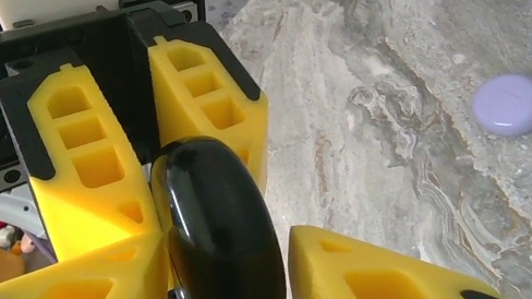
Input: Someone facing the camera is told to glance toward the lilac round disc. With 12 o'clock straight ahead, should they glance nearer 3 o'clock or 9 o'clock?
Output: 9 o'clock
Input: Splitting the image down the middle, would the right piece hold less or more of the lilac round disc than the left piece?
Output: more
